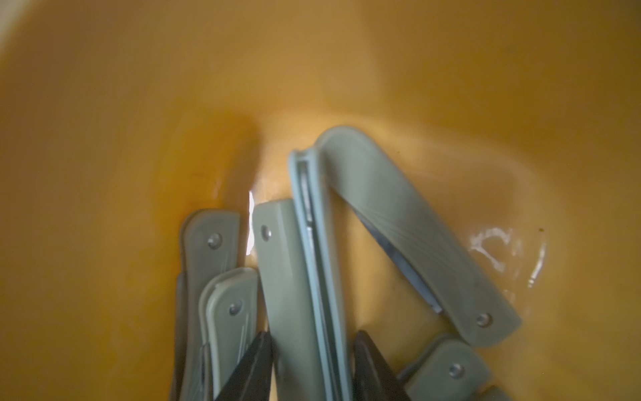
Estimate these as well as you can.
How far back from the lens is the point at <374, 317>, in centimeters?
9.1 cm
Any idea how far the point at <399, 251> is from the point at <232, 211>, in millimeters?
66 mm
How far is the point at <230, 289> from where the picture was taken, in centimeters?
8.2 cm
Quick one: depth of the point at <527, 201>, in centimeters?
8.4 cm
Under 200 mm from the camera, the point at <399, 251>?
yes
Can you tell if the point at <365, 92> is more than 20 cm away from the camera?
no
